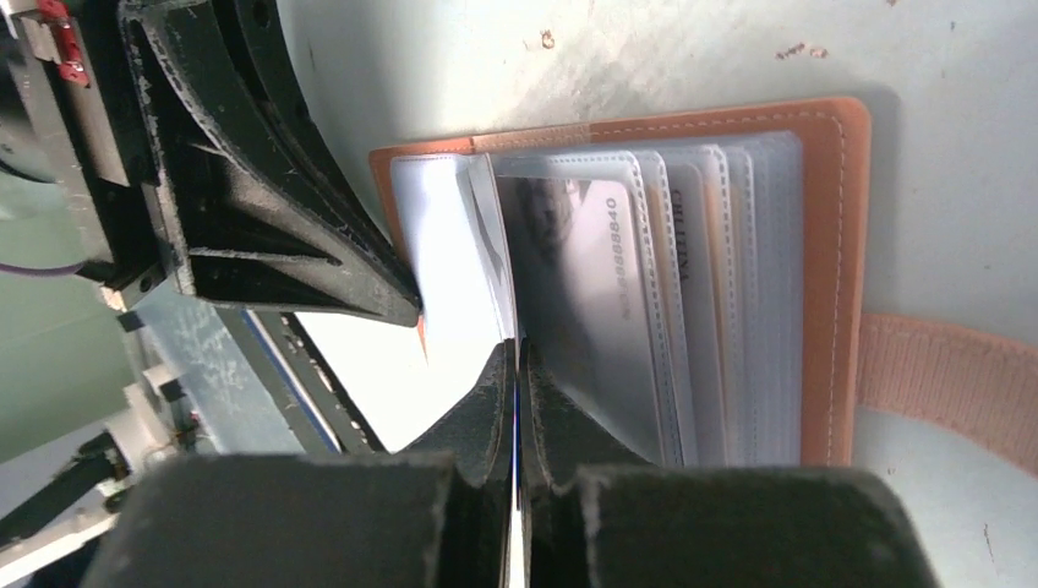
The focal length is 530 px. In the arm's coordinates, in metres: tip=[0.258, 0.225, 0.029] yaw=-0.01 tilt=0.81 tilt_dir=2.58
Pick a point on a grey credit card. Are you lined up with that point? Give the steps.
Grey credit card: pixel (589, 295)
Where the gripper would land if lowered straight down: (561, 325)
Offset right in the picture ≈ 0.020 m
Offset up in the picture ≈ 0.024 m
Picture right, in the arm's axes = (cos(yaw), sin(yaw)) = (cos(-0.01), sin(-0.01)) = (1.000, -0.010)
Picture up, in the arm's axes = (-sin(yaw), cos(yaw)) = (0.010, 1.000)
Move = offset right * picture right + offset up * picture up = 0.020 * (1.000, -0.010) + 0.024 * (0.010, 1.000) = (0.020, 0.024) m
New position = tip + move = (0.258, 0.225) + (0.020, 0.024) = (0.278, 0.249) m
Distance to move = sqrt(0.020^2 + 0.024^2) = 0.031 m
Lined up (within 0.02 m)? 0.031 >= 0.02, so no
